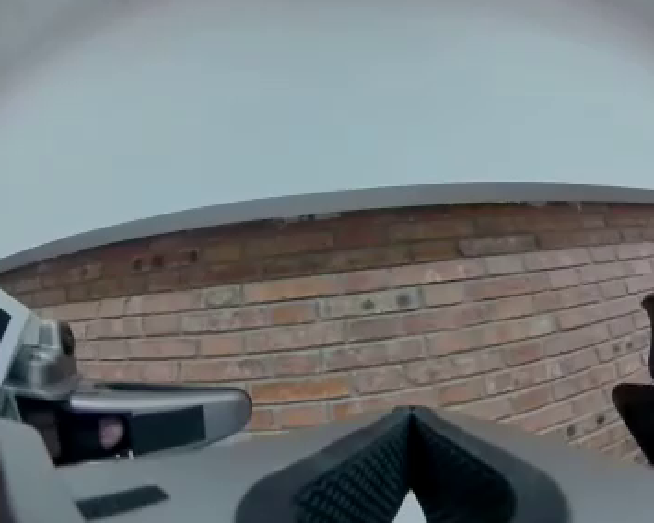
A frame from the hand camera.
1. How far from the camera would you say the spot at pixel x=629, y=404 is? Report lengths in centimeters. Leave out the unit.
27.4
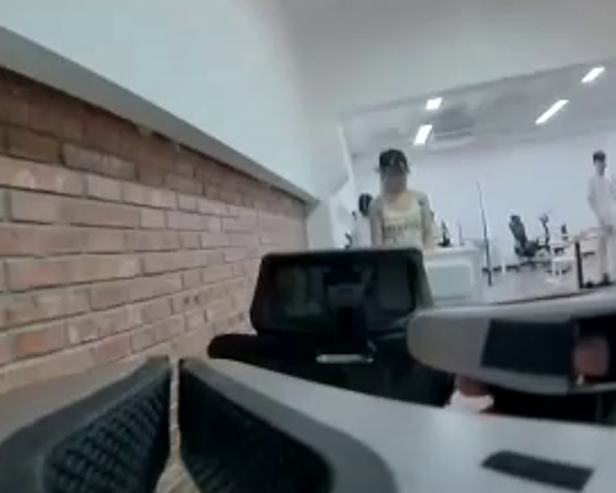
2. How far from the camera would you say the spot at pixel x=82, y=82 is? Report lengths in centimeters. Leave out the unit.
47.1
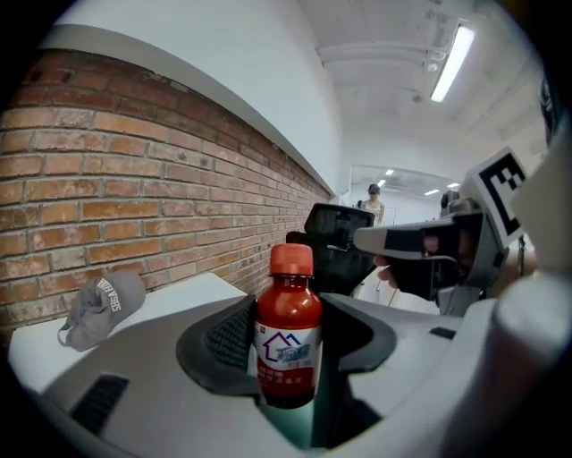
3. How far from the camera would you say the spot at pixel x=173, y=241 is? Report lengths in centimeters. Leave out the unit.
38.7
